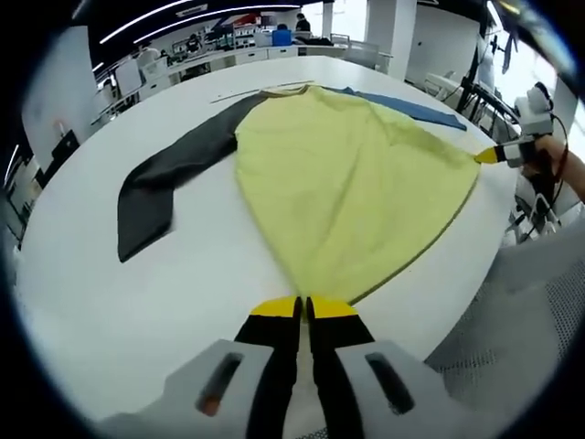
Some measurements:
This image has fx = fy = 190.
### Distance from camera: which is greater, pixel (266, 126) or pixel (196, 262)?
pixel (266, 126)

### Please report the distance between the lens and pixel (270, 107).
0.303 meters

### What distance is pixel (420, 88) from the camera at?
2.084 meters

### What is the distance between the camera and pixel (182, 355)?
0.095 meters

